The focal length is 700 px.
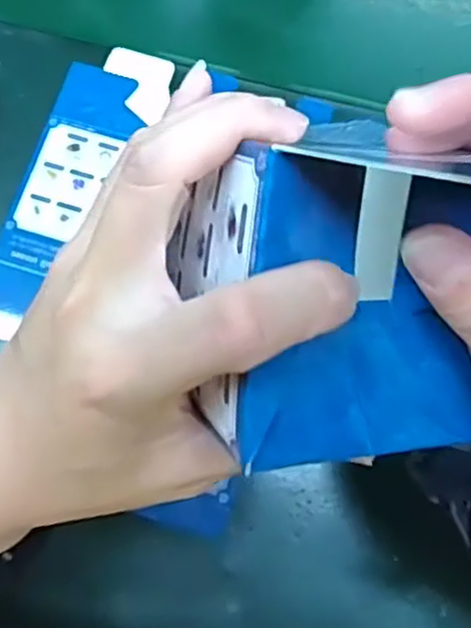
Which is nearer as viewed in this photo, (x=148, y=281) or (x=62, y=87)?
(x=148, y=281)

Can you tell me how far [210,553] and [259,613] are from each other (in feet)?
0.113

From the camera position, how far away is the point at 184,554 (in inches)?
14.31

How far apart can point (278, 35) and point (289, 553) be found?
517 millimetres

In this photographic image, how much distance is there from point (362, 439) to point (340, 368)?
20mm

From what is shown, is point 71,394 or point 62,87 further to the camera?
point 62,87

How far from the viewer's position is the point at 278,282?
0.159m

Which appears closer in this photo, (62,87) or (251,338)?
(251,338)

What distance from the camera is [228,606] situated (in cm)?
36.4

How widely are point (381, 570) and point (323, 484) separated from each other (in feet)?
0.153

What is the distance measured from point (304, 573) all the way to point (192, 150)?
264 mm

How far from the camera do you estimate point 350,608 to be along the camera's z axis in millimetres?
375

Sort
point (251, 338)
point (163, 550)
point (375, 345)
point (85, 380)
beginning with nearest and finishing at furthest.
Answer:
point (251, 338) → point (85, 380) → point (375, 345) → point (163, 550)

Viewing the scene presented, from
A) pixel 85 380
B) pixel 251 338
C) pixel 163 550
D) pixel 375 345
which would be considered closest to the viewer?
pixel 251 338

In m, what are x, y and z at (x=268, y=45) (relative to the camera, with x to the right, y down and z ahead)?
(0.035, -0.285, 0.699)

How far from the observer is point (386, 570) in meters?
0.379

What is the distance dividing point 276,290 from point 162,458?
0.068 meters

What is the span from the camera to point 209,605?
1.193 ft

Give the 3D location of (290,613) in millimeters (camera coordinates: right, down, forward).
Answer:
(25, 136, 371)

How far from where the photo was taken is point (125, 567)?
0.359 meters

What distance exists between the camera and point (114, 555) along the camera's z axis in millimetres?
358

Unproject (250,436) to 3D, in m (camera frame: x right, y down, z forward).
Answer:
(0.003, 0.028, 0.180)

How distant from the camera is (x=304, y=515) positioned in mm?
379
